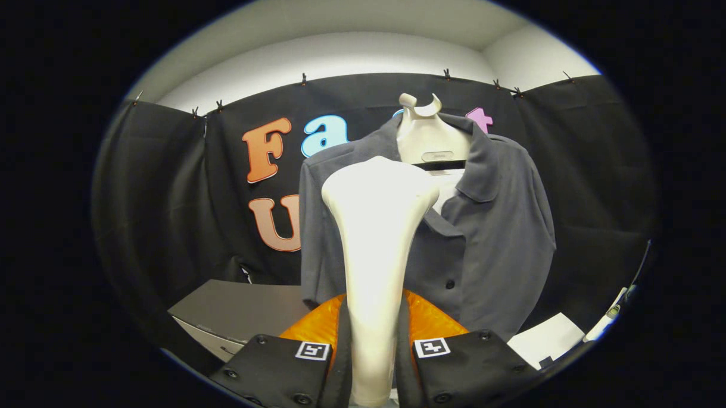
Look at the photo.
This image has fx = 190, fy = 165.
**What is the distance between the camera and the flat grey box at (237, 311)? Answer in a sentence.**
The camera is 0.385 metres from the flat grey box at (237, 311).

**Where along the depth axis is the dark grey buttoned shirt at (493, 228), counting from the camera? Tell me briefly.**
Estimated at 0.255 metres.

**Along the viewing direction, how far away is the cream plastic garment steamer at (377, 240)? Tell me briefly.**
It's roughly 0.119 metres from the lens.

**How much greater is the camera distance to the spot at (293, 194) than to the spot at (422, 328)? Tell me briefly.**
Roughly 0.848 metres.

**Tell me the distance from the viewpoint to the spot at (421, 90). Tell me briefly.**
The camera is 0.865 metres from the spot at (421, 90).

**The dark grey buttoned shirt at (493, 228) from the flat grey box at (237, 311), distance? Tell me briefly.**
0.661 metres or so.

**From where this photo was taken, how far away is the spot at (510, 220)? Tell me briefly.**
The depth is 0.253 metres.

